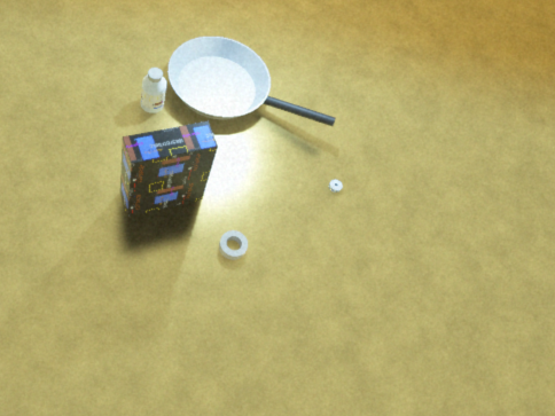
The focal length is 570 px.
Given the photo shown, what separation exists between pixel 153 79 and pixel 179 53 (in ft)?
0.552

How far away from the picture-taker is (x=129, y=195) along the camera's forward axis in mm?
1060

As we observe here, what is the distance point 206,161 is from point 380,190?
457 millimetres

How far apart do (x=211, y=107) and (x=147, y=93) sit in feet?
0.534

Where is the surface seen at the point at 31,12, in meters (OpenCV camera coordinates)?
(-0.583, -0.465, 1.318)

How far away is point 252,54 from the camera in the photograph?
137.5 cm

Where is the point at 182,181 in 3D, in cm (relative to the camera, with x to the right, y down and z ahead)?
(-18.2, -5.1, 109.5)

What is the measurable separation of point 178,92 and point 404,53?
2.182ft

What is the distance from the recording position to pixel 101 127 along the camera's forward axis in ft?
3.994

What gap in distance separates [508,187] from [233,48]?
2.480 feet

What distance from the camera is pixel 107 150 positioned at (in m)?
1.194

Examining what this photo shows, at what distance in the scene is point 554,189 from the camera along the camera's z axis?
4.820 ft

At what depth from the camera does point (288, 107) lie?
130.9 cm

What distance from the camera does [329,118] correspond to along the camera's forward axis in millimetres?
1297

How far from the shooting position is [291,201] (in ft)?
4.112

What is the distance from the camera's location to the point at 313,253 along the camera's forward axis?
1.205 m

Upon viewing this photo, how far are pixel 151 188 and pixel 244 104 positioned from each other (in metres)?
0.377

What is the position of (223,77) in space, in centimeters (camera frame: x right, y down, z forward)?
(-13.1, -31.5, 136.6)
